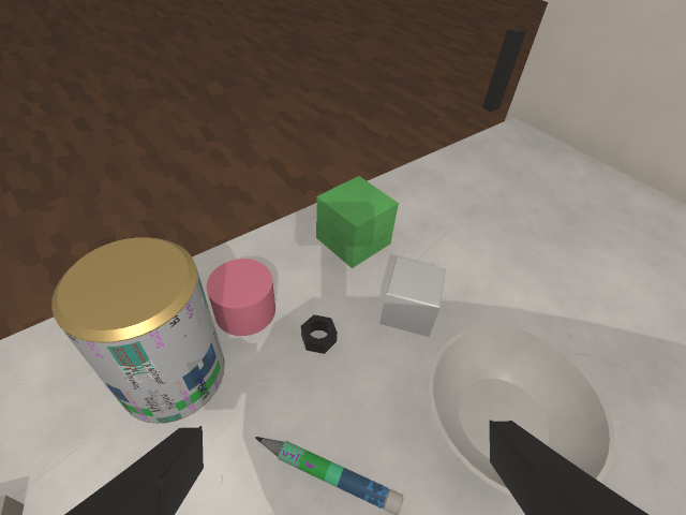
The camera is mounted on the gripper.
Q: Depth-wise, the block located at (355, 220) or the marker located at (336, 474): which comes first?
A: the marker
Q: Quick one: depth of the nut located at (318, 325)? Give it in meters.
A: Depth: 0.332 meters.
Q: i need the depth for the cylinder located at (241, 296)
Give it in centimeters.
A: Somewhere near 31.0 centimeters.
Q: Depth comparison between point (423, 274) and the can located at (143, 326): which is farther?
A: That's point (423, 274).
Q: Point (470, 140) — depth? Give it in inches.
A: I'd estimate 22.2 inches.
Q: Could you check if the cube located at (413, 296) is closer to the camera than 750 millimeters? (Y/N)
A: Y
